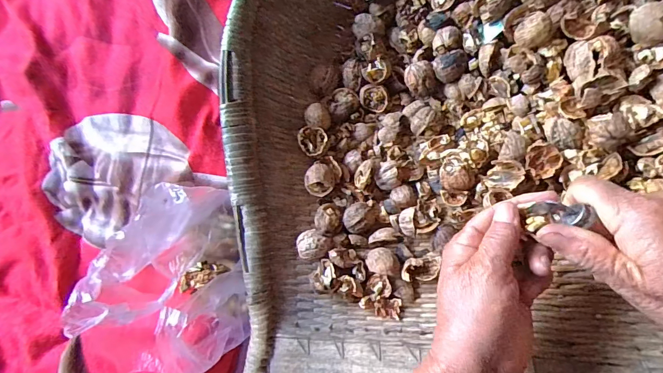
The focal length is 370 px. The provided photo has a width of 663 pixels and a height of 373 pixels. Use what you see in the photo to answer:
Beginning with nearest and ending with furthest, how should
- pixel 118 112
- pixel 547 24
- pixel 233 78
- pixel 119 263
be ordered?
pixel 547 24, pixel 119 263, pixel 233 78, pixel 118 112

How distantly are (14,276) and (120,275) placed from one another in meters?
0.31

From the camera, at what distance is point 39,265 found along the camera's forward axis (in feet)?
1.74

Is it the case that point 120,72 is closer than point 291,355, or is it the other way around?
point 291,355

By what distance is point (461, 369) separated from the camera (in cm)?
21.6

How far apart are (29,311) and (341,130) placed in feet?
1.65

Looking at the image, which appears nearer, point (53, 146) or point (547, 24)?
point (547, 24)

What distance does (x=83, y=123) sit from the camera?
52.6cm

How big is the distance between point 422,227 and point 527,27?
19.9 cm

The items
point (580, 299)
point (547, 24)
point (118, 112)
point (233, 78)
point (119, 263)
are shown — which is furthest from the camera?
point (118, 112)

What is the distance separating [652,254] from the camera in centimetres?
18.5

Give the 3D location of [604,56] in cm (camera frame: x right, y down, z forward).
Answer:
(22.2, -10.6, 29.5)

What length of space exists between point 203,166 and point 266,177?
0.12m

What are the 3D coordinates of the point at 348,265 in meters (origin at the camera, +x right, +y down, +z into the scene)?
(0.017, 0.076, 0.356)

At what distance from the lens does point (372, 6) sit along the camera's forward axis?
435 millimetres

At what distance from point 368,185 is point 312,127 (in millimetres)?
88

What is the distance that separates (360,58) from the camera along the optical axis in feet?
1.37

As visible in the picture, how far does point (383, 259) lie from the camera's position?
0.35 meters

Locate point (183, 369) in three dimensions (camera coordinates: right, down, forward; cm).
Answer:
(-12.8, 15.9, 32.7)

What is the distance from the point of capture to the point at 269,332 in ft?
1.21

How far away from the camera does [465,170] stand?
1.123 ft

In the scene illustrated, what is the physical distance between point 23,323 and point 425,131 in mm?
576
